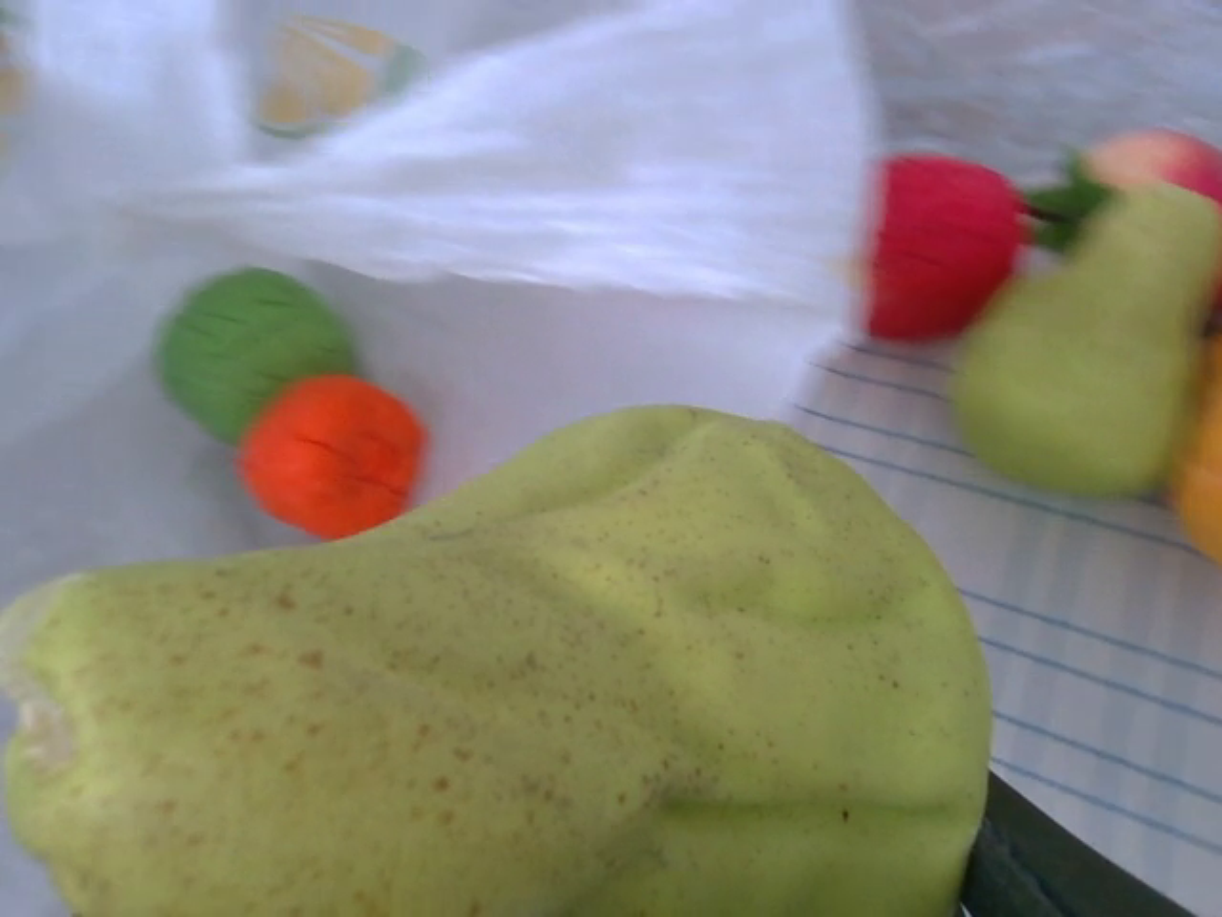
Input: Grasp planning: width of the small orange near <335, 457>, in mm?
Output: Probably around 61 millimeters.
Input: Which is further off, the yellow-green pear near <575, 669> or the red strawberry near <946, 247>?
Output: The red strawberry is more distant.
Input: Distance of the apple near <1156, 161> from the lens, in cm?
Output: 22.5 centimeters or so.
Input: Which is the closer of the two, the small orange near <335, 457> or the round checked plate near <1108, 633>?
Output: That's the round checked plate.
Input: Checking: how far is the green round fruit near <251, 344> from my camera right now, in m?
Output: Approximately 0.282 meters.
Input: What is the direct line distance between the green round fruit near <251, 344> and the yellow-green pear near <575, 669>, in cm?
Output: My estimate is 26.3 centimeters.
